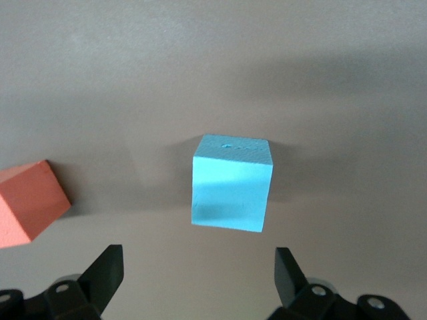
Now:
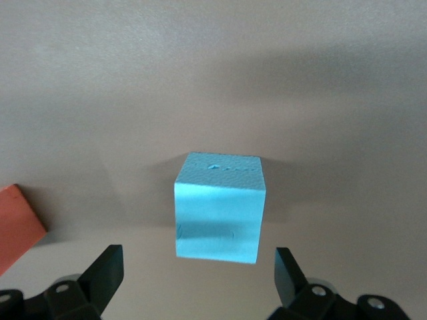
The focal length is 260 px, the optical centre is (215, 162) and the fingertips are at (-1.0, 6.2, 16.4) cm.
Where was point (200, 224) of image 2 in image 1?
[214, 194]
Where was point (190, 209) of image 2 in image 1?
[206, 180]
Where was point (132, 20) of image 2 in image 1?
[158, 13]
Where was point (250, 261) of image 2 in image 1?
[257, 230]
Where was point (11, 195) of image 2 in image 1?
[41, 170]
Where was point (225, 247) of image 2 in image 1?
[235, 216]
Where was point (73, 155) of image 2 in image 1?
[99, 134]
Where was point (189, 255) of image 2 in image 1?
[203, 223]
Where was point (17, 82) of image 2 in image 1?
[53, 67]
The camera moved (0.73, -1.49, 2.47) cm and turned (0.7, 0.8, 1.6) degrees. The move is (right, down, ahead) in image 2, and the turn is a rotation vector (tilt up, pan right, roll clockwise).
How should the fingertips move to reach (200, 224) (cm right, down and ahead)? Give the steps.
Same point in image 1: (214, 194)
Lens distortion: small
Corrected for the turn = (214, 194) rotated by (-0.7, -0.8, -1.6) degrees = (211, 197)
Parallax in y = 197 - 224 = -27 px
Pixels from centre = 197 - 162 = 35 px
Depth = (focal length × move down - pixels from centre × move ahead) / parallax = (260 × (-1.49) - 35 × 2.47) / (-27) = (-387.4 - 86.45) / (-27) = -473.85 / (-27) = 17.6 cm
Right of the camera = (x - centre x) × depth / focal length = (200 - 215) × 17.6 / 260 = -1.0 cm
Down from the camera = (y - centre y) × depth / focal length = (224 - 162) × 17.6 / 260 = 4.2 cm
From the fingertips = (right, down, depth) - fingertips = (-1.0, 4.2, 17.6) - (-1.0, 6.2, 16.4) = (0.0, -2.0, 1.2) cm
Would closing now pinch that exact spot? no
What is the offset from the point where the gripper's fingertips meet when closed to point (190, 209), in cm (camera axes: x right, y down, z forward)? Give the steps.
Same point in image 1: (206, 180)
Lens distortion: small
Corrected for the turn = (206, 180) rotated by (-0.7, -0.8, -1.6) degrees = (203, 184)
Parallax in y = 184 - 209 = -25 px
Pixels from centre = 184 - 162 = 22 px
Depth = (focal length × move down - pixels from centre × move ahead) / parallax = (260 × (-1.49) - 22 × 2.47) / (-25) = (-387.4 - 54.34) / (-25) = -441.74 / (-25) = 17.7 cm
Right of the camera = (x - centre x) × depth / focal length = (190 - 215) × 17.7 / 260 = -1.7 cm
Down from the camera = (y - centre y) × depth / focal length = (209 - 162) × 17.7 / 260 = 3.2 cm
From the fingertips = (right, down, depth) - fingertips = (-1.7, 3.2, 17.7) - (-1.0, 6.2, 16.4) = (-0.7, -3.0, 1.3) cm
Would closing now pinch that exact spot? no
